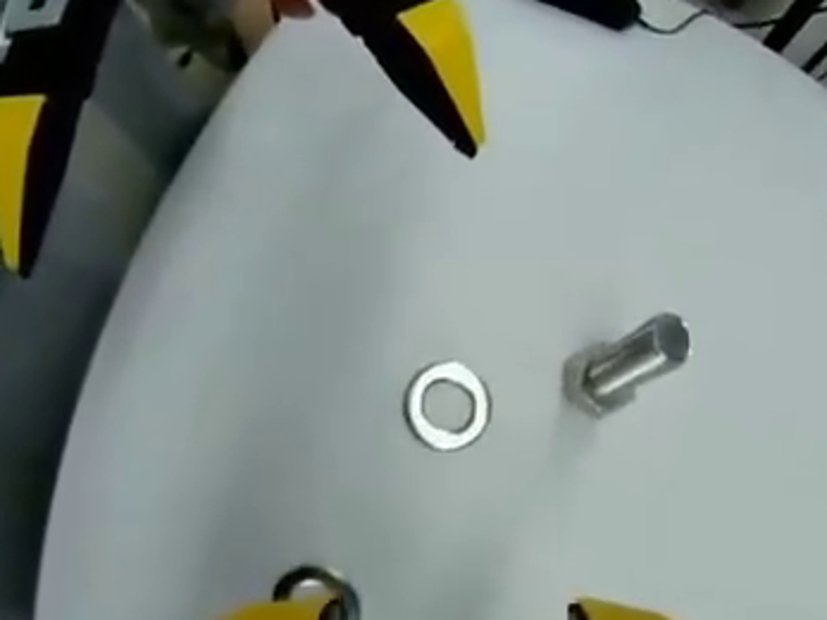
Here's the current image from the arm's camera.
the small washer @ (x=444, y=439)_width: 3.5 cm
